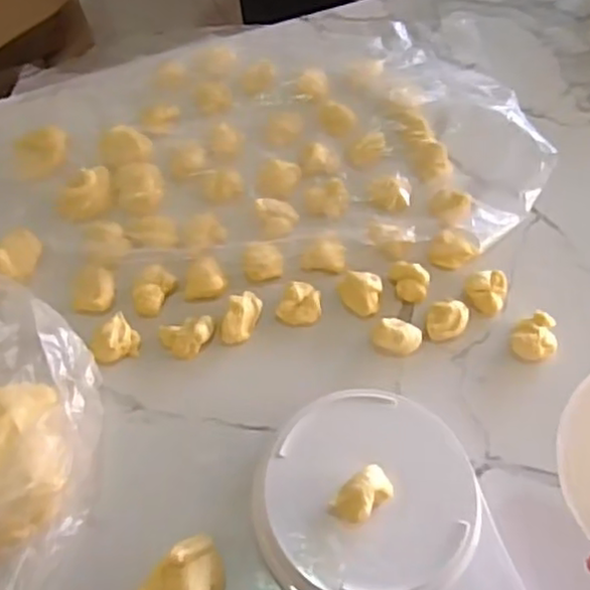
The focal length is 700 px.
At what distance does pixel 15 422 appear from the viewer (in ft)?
1.421

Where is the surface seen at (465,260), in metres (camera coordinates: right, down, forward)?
(0.133, -0.027, 0.550)

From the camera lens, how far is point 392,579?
1.314 feet

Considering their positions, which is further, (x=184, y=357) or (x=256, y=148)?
(x=256, y=148)

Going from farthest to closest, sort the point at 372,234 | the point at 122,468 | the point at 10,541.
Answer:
the point at 372,234 → the point at 122,468 → the point at 10,541

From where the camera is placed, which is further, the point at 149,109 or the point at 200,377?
the point at 149,109

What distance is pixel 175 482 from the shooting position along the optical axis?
1.541 feet

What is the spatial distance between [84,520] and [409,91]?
43.9cm

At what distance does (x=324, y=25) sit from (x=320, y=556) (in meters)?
0.500

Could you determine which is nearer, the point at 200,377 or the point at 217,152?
the point at 200,377

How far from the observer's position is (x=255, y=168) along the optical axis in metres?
0.577

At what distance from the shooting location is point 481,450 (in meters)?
0.483

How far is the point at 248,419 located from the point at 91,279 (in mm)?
157

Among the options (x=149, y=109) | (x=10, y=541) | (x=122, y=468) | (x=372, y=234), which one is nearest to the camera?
(x=10, y=541)

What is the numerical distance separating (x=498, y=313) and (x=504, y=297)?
14mm

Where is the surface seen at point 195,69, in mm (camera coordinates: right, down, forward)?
(-89, -203, 622)

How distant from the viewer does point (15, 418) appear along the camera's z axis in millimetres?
436

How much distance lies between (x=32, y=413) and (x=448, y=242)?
32.6 centimetres

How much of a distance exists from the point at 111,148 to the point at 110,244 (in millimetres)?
89

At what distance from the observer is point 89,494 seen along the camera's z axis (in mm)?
452

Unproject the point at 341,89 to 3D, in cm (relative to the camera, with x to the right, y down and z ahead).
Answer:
(4.2, -18.5, 62.4)

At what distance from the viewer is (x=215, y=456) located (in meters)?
0.478

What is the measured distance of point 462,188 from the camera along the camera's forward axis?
0.572 meters
